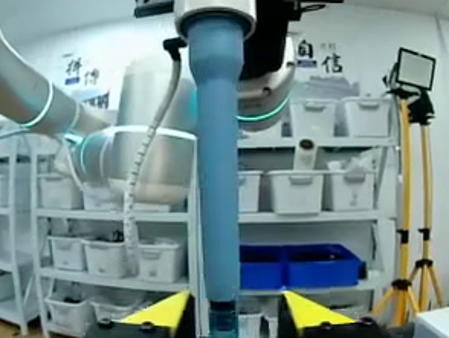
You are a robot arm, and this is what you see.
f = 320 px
Q: I'm curious how wide the white box at column 298, row 188 is. Give it in cm. Number only.
A: 27.1
Q: If I drew a straight line from the tube at column 217, row 35 to the white box at column 298, row 188, how long would it be? Give it in cm. Number only.
A: 163.5
Q: At what distance from the camera does the tube at column 217, row 35 appear? Give it in cm. Number only.
A: 7.9
